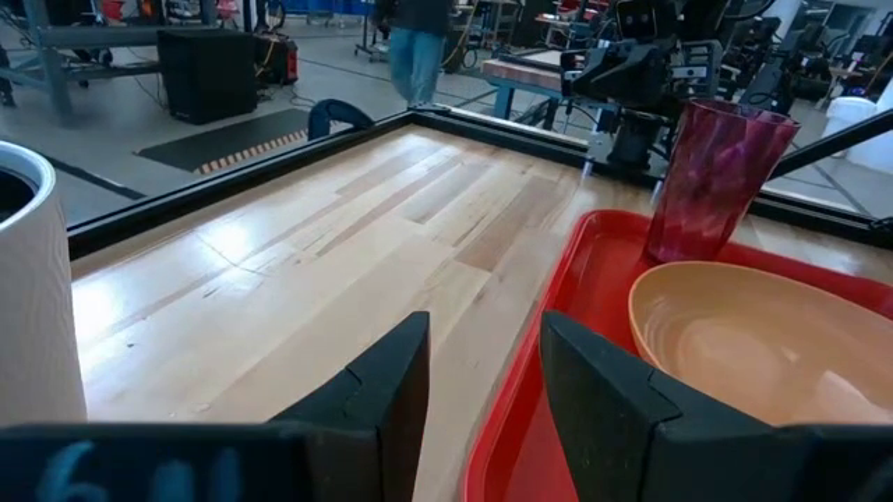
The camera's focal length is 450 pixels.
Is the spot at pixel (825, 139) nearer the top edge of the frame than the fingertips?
Yes.
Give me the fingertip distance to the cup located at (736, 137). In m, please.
approx 0.361 m
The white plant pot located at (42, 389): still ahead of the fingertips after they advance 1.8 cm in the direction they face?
Yes
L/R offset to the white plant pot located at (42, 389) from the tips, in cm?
15.5 cm left, approximately.
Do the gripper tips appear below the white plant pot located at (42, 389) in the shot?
No.
